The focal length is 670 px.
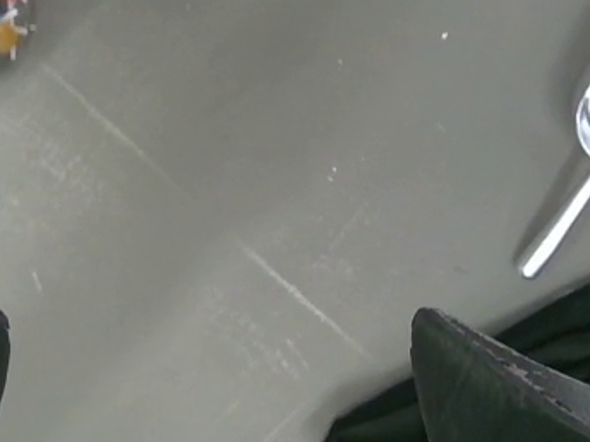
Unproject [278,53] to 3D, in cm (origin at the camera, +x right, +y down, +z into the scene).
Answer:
(-0.9, -8.3, 33.8)

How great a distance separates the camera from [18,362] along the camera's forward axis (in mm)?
356

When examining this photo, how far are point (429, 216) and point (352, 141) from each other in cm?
5.6

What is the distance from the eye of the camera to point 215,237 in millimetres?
350

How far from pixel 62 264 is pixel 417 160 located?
19.3cm

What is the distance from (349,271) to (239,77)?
0.376 feet

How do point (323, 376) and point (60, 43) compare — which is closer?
point (60, 43)

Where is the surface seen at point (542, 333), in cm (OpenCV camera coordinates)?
(12.3, 5.6, 34.7)

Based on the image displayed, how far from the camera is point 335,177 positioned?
1.143ft

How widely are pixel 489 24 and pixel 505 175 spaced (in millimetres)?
75

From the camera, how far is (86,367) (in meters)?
0.357

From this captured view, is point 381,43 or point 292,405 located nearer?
point 381,43

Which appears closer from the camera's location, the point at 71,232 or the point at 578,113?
the point at 578,113

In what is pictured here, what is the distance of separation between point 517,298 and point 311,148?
0.133 meters

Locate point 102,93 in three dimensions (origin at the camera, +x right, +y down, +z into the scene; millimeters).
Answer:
(-99, -65, 337)

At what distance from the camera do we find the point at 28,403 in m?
0.359

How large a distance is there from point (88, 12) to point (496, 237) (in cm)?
23.7

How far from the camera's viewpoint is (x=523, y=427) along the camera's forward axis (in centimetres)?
9.9

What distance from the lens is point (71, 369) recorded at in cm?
35.7

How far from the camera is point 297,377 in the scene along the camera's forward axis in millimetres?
363

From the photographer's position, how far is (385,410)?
341 millimetres
